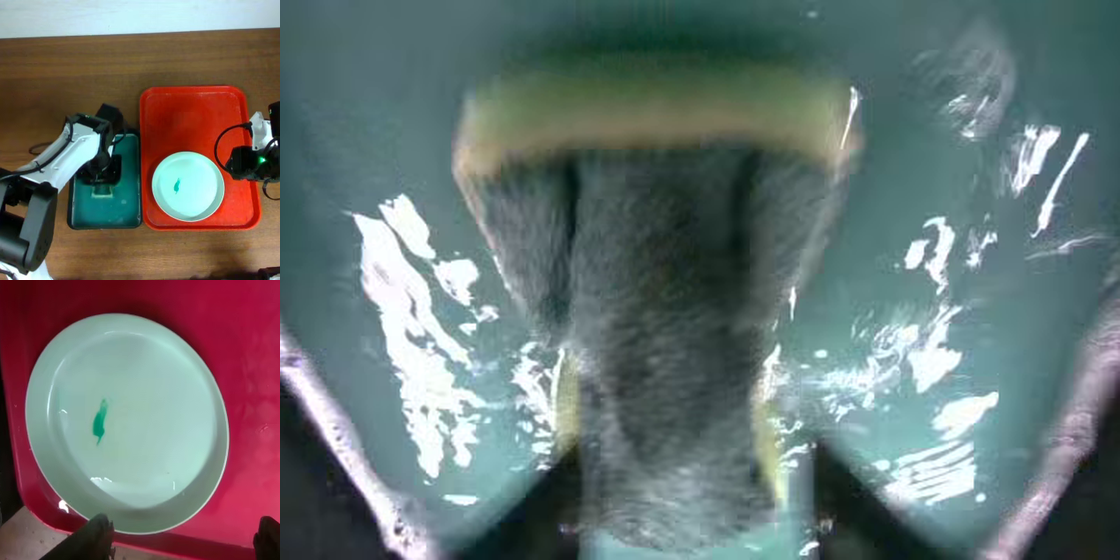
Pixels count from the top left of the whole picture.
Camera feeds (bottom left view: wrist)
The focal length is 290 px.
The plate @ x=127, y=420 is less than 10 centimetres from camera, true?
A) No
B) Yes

A

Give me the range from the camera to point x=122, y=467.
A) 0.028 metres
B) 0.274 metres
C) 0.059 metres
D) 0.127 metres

B

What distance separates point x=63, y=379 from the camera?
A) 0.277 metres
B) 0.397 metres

A

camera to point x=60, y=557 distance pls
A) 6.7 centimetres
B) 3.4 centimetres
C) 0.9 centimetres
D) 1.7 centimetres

A

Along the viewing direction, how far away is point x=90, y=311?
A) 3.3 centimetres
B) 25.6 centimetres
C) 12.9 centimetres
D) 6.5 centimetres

B

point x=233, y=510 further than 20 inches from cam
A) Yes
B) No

B

